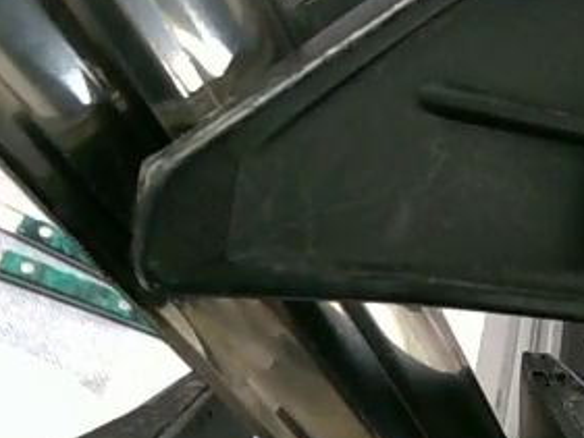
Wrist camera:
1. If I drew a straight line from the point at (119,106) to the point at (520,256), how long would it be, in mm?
roughly 49 mm
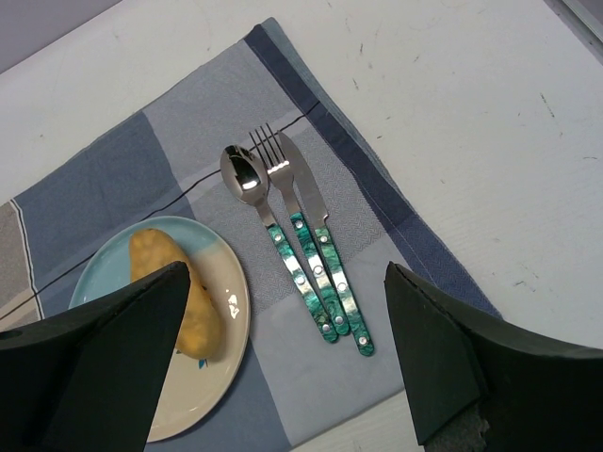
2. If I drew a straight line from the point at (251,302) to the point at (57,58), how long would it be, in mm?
roughly 502 mm
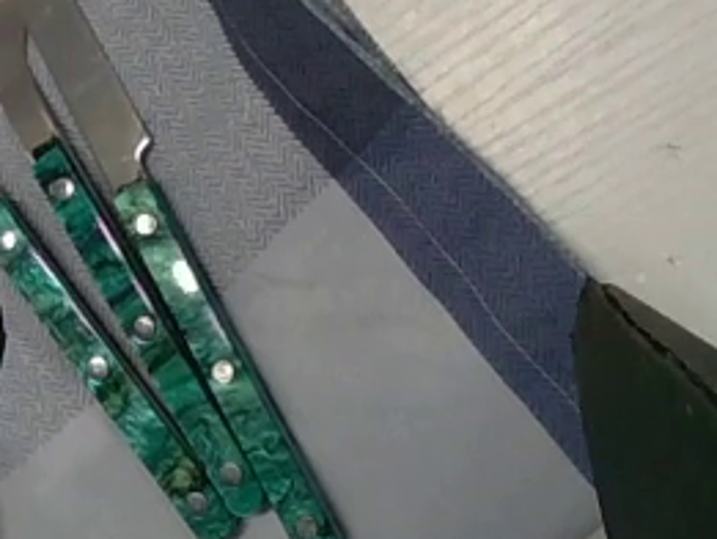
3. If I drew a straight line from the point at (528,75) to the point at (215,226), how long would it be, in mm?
roughly 93 mm
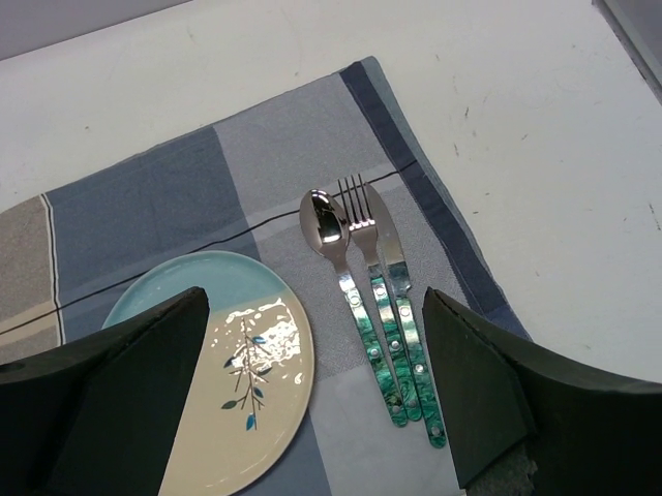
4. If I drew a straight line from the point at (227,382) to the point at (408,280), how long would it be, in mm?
roughly 177 mm
